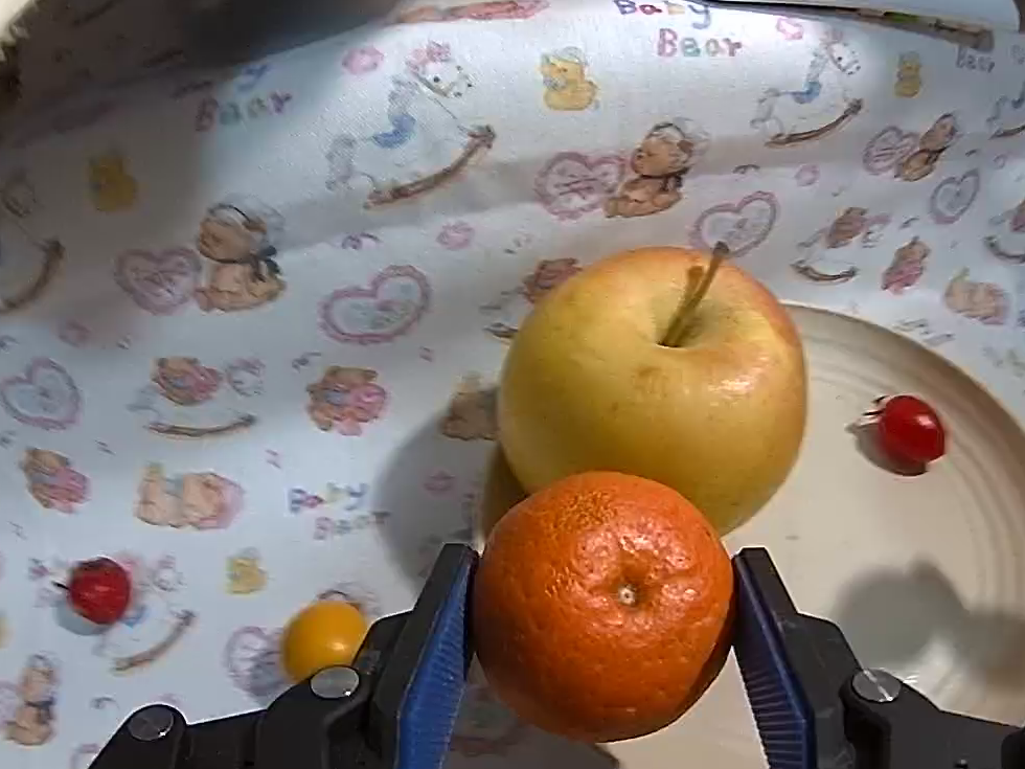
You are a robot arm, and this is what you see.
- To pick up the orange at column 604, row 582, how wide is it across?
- 44 mm
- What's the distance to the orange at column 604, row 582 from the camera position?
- 100 mm
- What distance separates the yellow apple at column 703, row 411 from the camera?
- 150 mm
